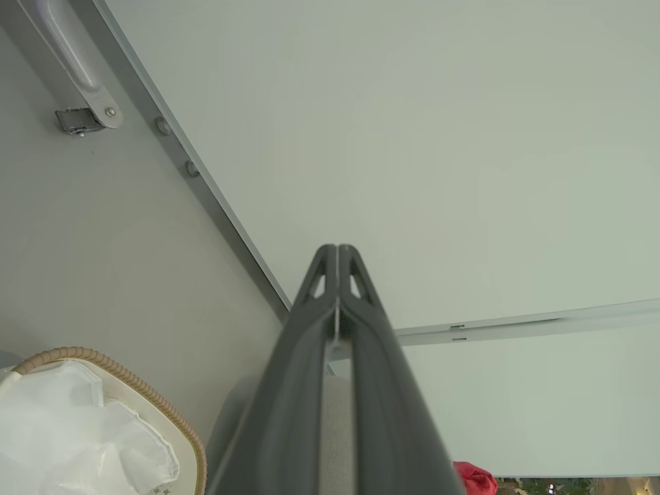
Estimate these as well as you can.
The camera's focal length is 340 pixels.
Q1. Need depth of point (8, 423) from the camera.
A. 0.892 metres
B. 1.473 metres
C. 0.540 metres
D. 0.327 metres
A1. D

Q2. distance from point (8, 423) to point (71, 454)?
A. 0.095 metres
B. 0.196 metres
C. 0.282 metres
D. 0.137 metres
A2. A

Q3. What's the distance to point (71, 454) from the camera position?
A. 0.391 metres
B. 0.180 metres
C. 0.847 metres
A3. A

